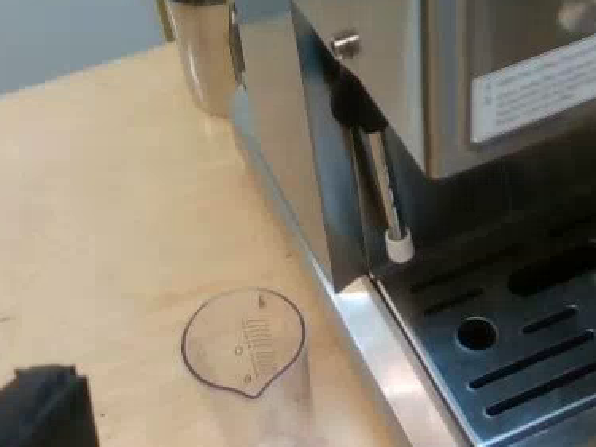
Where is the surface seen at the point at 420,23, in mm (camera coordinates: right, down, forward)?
(33, -54, 258)

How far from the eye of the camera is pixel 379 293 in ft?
1.585

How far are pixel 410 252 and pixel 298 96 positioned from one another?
0.097 meters

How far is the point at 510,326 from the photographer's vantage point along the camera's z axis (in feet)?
1.504

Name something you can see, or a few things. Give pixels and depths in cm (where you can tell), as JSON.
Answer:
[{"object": "clear measuring glass", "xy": [251, 392]}, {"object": "table", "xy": [48, 201], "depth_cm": 63.6}]

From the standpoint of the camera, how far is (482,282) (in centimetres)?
47.8

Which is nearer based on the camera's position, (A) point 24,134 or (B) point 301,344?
(B) point 301,344

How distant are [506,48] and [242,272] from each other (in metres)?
0.336

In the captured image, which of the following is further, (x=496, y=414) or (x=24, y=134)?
(x=24, y=134)

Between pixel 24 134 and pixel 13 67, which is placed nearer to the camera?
pixel 24 134

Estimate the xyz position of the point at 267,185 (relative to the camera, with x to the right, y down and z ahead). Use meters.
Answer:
(-0.018, -0.022, 0.561)

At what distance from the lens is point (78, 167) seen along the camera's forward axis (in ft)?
2.151

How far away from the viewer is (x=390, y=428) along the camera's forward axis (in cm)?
46.2

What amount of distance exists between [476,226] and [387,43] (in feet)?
0.751

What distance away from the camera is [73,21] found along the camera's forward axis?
109.1cm

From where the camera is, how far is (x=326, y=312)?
516 millimetres

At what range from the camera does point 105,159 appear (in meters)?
0.658

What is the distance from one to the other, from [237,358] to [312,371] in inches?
3.81
